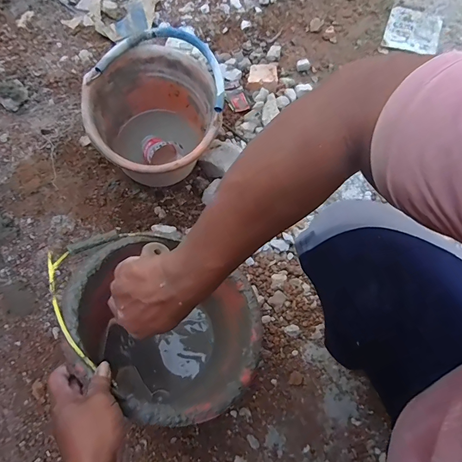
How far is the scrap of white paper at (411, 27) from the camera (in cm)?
105.1
